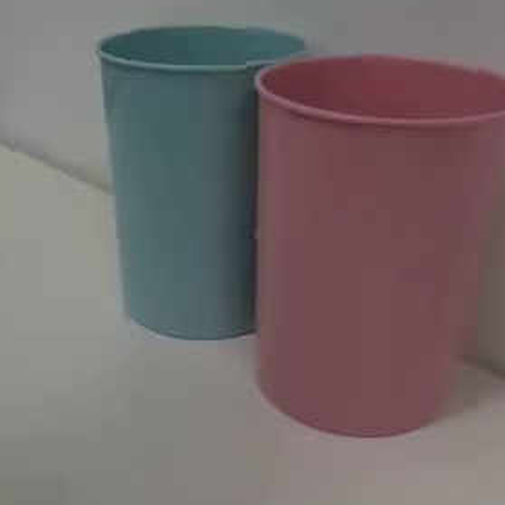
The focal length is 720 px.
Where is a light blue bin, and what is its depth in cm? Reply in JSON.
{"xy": [181, 127], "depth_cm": 49.7}
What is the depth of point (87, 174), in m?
0.920
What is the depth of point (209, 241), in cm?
54.6
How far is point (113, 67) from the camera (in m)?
0.501
